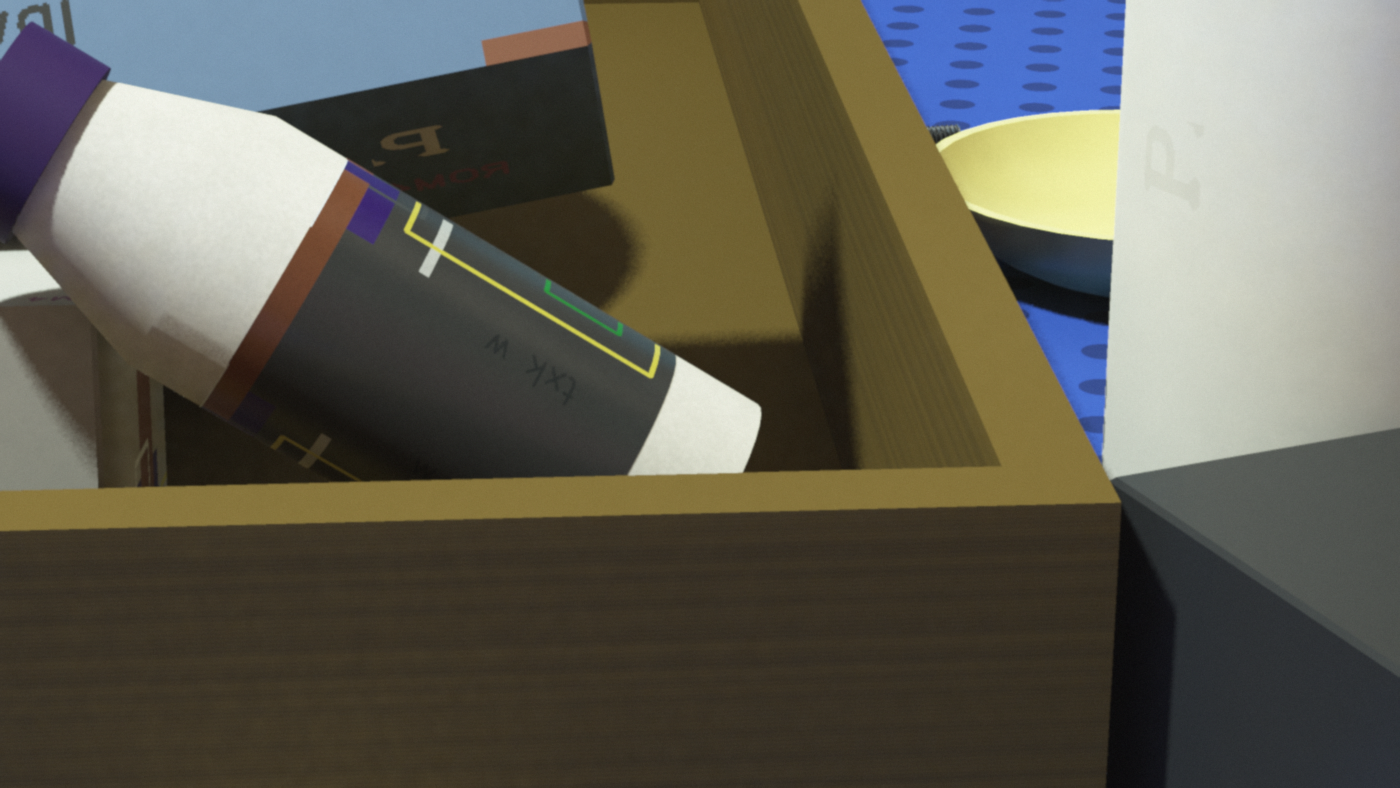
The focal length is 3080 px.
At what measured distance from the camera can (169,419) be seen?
2.082 ft

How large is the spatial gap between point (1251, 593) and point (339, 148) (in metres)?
0.200

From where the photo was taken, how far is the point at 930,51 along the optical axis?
934 mm

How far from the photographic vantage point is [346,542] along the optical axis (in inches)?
15.82

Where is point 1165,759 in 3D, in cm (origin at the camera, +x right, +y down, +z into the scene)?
(6.4, 5.0, 42.4)

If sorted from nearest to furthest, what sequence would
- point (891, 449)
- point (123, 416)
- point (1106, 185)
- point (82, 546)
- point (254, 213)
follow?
point (82, 546) < point (254, 213) < point (123, 416) < point (891, 449) < point (1106, 185)

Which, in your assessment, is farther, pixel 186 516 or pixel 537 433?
pixel 537 433

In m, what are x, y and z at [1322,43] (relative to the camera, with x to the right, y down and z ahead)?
(0.089, -0.050, 0.441)

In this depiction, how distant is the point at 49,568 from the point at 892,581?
0.363ft

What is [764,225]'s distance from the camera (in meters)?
0.760

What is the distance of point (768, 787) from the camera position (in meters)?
0.419

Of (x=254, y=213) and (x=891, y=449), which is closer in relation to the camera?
(x=254, y=213)

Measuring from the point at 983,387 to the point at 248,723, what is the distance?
11.7cm

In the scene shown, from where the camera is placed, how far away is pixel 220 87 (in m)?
0.509

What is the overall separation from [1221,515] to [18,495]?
161mm

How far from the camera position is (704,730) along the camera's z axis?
16.35 inches

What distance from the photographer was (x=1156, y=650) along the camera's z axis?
422 millimetres
